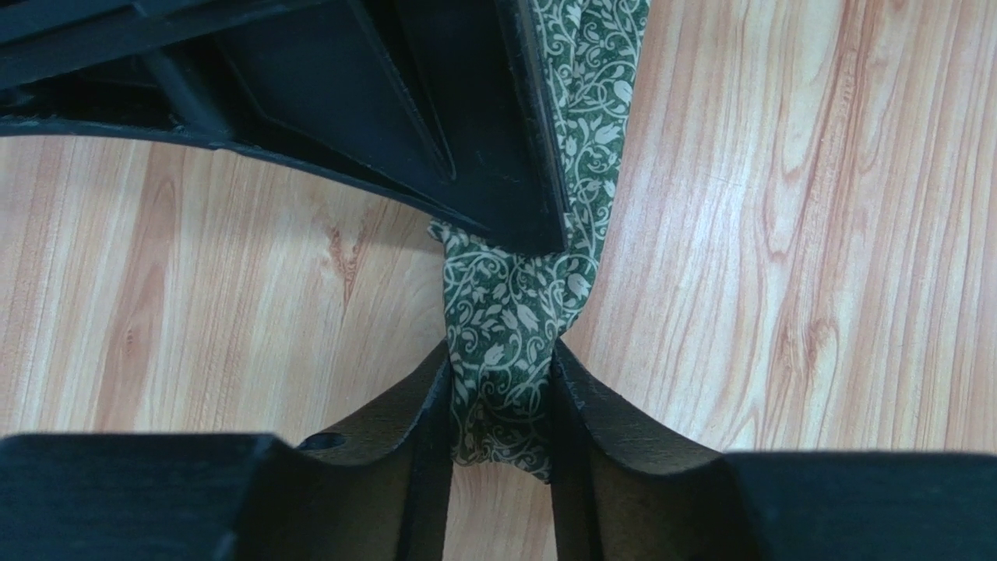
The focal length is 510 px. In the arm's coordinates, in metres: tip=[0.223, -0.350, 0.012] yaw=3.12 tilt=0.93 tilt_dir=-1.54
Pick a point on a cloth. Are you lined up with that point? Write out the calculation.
Cloth: pixel (514, 294)
Where the gripper would land, going straight down: (502, 349)
Gap right in the picture ≈ 0.005 m
Gap up in the picture ≈ 0.016 m
Picture right, in the arm's axes = (cos(yaw), sin(yaw)) = (cos(3.12), sin(3.12)) = (-1.000, 0.022)
Picture up, in the arm's axes = (-sin(yaw), cos(yaw)) = (-0.022, -1.000)
Move = gap right × picture right + gap up × picture up = 0.005 × (-1.000, 0.022) + 0.016 × (-0.022, -1.000) = (-0.005, -0.016) m
New position = tip + move = (0.223, -0.350) + (-0.005, -0.016) = (0.218, -0.366) m
Length of the move = √((-0.005)² + (-0.016)²) = 0.017 m
Lined up (within 0.02 m)? 0.017 < 0.02, so yes
